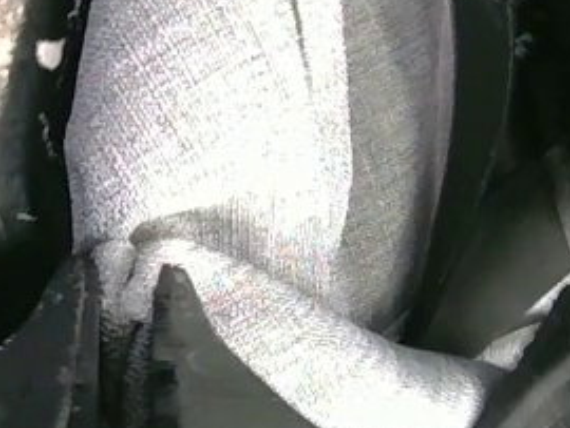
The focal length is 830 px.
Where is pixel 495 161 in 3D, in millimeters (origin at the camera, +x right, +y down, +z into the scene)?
(47, -12, 197)

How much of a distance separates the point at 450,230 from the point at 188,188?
0.279ft

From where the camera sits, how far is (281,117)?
0.524 ft

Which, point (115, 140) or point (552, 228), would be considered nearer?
point (115, 140)

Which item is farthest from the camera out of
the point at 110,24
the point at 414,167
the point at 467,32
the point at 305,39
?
the point at 414,167

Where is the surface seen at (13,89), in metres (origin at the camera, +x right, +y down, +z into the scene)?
(-0.047, -0.022, 0.136)

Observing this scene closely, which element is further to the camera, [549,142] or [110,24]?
[549,142]

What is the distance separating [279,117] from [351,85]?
42mm

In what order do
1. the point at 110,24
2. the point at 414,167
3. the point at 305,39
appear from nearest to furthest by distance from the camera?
the point at 110,24
the point at 305,39
the point at 414,167

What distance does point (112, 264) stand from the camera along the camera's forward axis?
137mm

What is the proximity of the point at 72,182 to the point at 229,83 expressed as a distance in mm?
33

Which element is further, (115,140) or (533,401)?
(533,401)

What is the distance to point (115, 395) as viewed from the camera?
12.6cm

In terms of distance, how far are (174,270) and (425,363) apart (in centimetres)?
8.1

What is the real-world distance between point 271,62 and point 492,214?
7.7cm

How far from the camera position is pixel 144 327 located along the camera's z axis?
0.132 meters

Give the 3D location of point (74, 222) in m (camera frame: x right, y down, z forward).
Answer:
(-0.037, 0.002, 0.144)

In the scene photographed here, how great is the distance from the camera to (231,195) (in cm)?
15.4

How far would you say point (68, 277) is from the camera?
133 millimetres

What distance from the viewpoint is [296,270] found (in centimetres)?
17.6

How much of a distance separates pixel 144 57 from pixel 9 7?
0.081ft

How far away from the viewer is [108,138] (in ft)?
0.453

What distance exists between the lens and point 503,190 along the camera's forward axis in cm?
20.3
